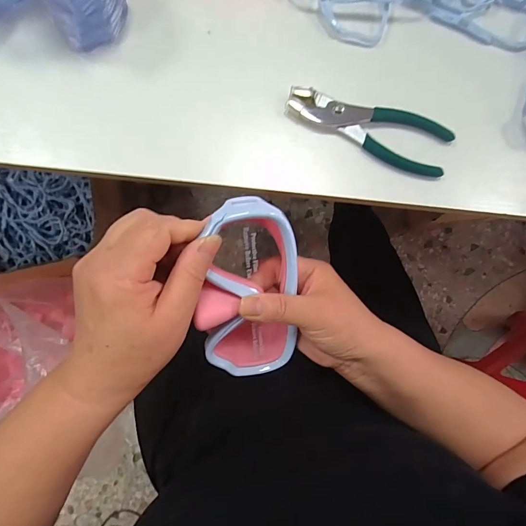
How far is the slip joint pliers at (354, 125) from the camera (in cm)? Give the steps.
Opposite edges: (290, 88), (452, 142)
Real size across the line of sight ≈ 15.5 cm
Apparent size = √((452 - 290)² + (142 - 88)²) = 171 px
Focal length ≈ 350 px
Distance = focal length × real size / apparent size = 350 × 15.5 / 171 = 31.7 cm
